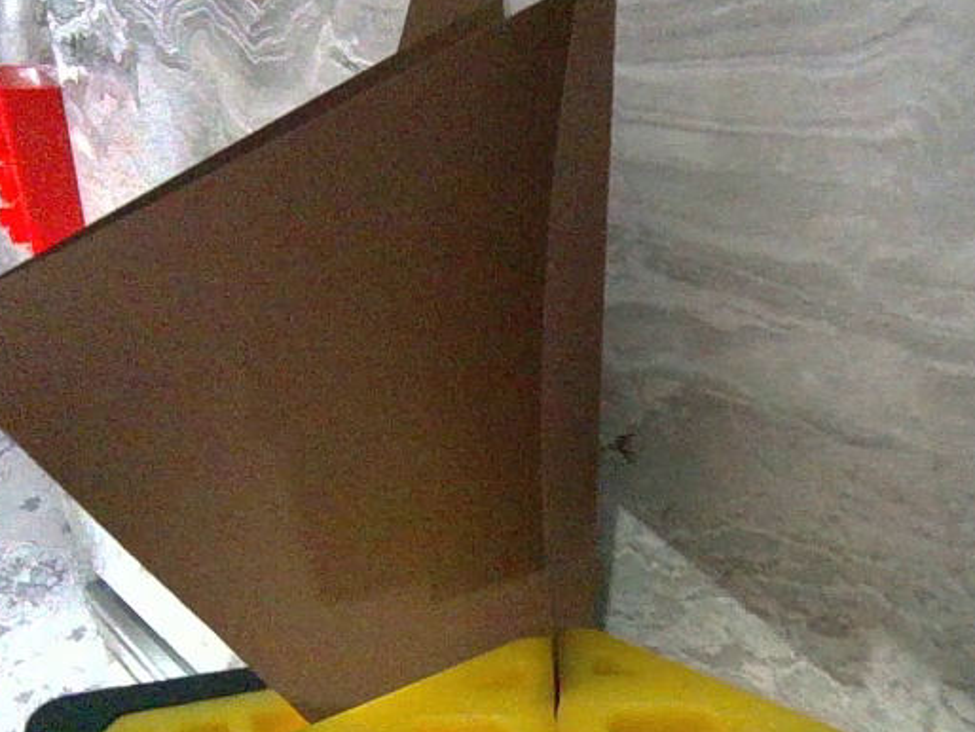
Input: Across and up/down, how far is the red block from where the TCP is pointing? (in inches)
Output: left: 7.4in, then up: 2.1in
Input: Please estimate how far the red block lies ahead of the gripper tips along its pointing axis. (in inches)
Output: 8.2in
